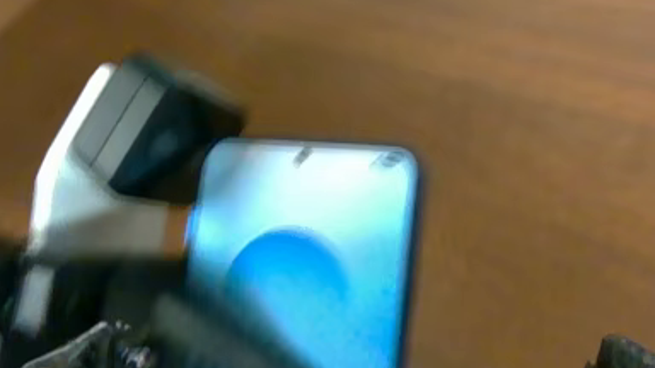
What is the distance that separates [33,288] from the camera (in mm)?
154

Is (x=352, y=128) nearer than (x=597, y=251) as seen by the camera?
No

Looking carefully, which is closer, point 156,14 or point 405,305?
point 405,305

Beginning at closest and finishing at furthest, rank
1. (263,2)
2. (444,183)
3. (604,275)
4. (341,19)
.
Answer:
(604,275) < (444,183) < (341,19) < (263,2)

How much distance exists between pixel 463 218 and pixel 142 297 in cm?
28.9

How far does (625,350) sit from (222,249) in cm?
12.6

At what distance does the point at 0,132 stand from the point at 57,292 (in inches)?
22.26

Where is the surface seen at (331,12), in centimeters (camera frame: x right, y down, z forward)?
(0.5, -18.3, 58.1)

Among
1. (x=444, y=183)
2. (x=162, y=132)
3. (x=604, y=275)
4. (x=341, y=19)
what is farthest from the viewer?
(x=341, y=19)

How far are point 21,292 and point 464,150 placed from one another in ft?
1.147

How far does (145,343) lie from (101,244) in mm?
49

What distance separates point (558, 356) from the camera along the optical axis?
1.114 ft

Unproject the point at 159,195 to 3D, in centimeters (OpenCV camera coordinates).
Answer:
(-5.6, 0.4, 19.1)

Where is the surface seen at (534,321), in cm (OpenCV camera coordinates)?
(13.5, 8.9, 35.5)

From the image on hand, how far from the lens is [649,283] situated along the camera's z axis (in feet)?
1.132

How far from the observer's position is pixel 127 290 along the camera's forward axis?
6.51 inches

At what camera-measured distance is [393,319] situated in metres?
0.157

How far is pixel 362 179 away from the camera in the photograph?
16.5cm

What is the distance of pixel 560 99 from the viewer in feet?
1.437

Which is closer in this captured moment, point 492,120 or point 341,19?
point 492,120

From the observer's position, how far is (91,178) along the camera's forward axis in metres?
0.190

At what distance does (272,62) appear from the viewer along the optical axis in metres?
0.566

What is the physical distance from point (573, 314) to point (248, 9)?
1.535 ft
